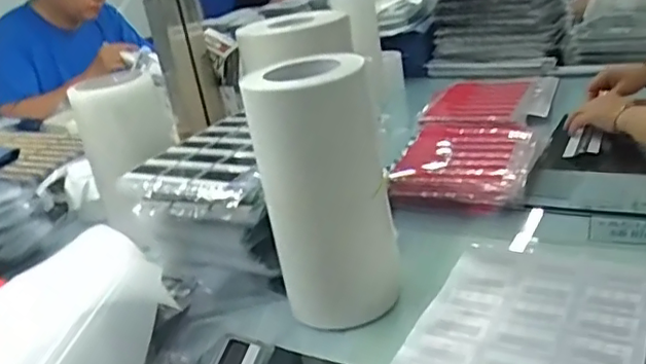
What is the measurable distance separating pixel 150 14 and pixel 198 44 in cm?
9.0

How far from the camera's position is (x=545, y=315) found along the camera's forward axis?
60.9 cm

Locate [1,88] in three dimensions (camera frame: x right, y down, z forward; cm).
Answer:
(-92.2, -26.7, 181.7)

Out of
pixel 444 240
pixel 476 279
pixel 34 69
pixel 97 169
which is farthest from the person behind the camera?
pixel 34 69

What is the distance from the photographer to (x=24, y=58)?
6.011 ft

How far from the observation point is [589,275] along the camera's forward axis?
67.3 centimetres

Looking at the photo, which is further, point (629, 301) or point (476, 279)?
point (476, 279)

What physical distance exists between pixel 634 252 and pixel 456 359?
327 millimetres

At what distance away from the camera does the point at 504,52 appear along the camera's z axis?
201.8cm

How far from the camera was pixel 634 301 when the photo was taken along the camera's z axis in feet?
2.014

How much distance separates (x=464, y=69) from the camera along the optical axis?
6.119 feet

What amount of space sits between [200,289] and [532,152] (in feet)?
2.073

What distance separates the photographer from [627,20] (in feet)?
7.804

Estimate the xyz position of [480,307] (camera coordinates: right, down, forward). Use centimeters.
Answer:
(15.8, 12.6, 63.4)

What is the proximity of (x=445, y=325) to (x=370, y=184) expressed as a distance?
0.530 feet

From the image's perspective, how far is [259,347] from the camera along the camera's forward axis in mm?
689

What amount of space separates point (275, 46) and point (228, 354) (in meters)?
0.575

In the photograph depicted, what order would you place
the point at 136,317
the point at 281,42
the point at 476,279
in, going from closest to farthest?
the point at 136,317 → the point at 476,279 → the point at 281,42

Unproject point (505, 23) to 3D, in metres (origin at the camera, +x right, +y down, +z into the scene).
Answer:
(0.638, -0.555, 2.213)

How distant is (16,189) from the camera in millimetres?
911

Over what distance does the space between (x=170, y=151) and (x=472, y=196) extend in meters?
0.432

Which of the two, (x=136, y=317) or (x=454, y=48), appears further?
(x=454, y=48)

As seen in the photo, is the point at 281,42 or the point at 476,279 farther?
the point at 281,42
